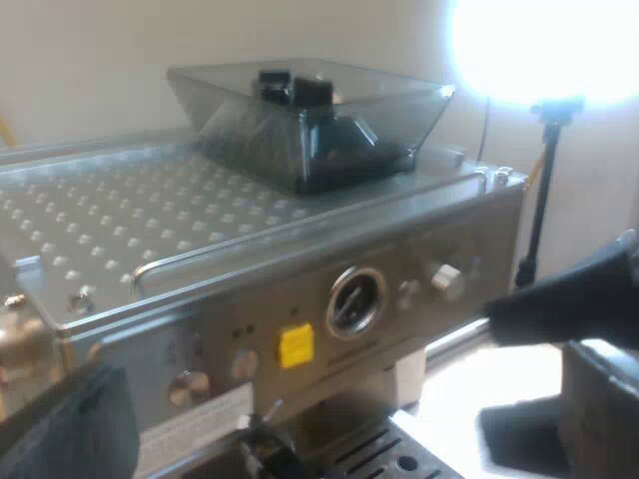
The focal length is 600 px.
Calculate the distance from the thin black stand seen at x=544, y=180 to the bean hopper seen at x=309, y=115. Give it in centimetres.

roughly 79.2cm

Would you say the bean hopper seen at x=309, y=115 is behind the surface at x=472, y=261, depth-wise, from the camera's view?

no

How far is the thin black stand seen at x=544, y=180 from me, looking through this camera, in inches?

roughly 40.6in

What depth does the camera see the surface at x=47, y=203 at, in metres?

roughly 0.348m

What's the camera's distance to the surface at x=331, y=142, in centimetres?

roughly 35.7cm

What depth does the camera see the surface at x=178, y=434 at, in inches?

roughly 11.2in

